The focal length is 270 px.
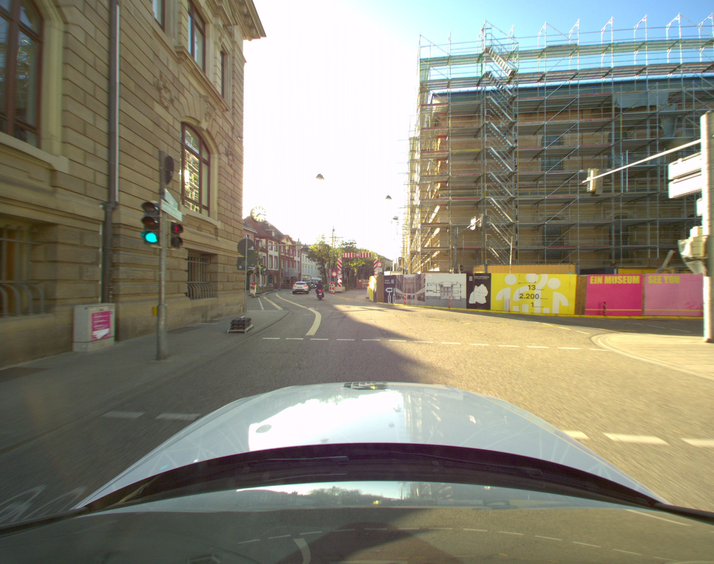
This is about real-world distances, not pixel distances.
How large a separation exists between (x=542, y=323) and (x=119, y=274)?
1360 cm

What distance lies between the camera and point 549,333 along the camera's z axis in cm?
835

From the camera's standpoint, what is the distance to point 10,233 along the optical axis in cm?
535

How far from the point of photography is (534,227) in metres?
23.3

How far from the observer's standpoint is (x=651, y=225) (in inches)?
886

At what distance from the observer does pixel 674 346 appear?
6.48 m

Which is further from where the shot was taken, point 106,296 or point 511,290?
point 511,290

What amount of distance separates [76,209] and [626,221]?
103 feet

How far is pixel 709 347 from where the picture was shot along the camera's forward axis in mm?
6332

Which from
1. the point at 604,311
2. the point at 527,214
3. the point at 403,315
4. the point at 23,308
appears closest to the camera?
the point at 23,308

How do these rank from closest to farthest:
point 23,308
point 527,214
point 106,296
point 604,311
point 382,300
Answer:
point 23,308 → point 106,296 → point 604,311 → point 382,300 → point 527,214

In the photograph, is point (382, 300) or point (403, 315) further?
point (382, 300)

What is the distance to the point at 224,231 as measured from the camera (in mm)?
12007

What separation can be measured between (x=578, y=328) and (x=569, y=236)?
1800 centimetres

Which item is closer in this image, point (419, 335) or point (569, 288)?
point (419, 335)

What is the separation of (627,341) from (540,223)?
18.1 meters

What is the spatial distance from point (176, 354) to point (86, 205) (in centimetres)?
397

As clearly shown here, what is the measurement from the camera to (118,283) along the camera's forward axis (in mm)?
6815

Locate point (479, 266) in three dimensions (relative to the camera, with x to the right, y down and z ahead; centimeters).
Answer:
(843, -98, 1909)

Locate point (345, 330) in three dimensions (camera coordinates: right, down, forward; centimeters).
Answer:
(-51, 157, 850)

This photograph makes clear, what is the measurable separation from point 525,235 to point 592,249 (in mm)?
5548

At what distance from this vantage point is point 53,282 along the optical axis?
18.5 feet

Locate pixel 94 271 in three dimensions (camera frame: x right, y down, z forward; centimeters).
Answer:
(-626, -21, 625)
